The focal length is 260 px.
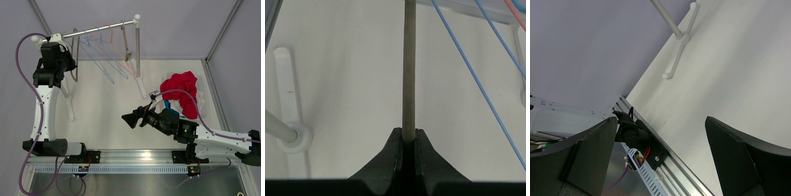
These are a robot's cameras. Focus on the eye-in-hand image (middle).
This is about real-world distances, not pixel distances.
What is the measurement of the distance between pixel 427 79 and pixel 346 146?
0.729 feet

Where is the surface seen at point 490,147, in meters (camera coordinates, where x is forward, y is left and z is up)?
(0.534, -0.204, -0.106)

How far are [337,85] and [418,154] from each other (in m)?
0.46

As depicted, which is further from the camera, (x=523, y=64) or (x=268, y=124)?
(x=523, y=64)

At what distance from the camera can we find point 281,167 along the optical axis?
0.48 metres

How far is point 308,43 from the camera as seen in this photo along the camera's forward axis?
558 millimetres

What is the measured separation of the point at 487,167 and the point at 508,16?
385 millimetres

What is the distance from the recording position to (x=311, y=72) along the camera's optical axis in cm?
54.0

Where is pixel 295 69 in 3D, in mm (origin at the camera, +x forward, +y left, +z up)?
(537, 203, 57)

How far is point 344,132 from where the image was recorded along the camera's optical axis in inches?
20.17

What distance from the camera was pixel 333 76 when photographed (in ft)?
1.78

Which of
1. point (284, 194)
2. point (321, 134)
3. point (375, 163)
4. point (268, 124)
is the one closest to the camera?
point (284, 194)

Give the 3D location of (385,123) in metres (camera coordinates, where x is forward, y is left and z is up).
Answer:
(0.526, 0.020, -0.051)

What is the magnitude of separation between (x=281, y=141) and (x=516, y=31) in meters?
0.57

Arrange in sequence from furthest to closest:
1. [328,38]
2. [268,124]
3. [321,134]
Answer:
[328,38], [321,134], [268,124]

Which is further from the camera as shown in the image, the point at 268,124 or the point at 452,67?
the point at 452,67

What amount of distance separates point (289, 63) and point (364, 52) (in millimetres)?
153

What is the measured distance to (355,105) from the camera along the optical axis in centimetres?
53.0

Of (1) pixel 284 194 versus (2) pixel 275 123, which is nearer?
(1) pixel 284 194

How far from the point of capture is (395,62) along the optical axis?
56.6 centimetres

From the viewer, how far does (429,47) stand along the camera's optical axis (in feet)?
1.92

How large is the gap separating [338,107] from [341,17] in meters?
0.21

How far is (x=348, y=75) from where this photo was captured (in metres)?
0.55
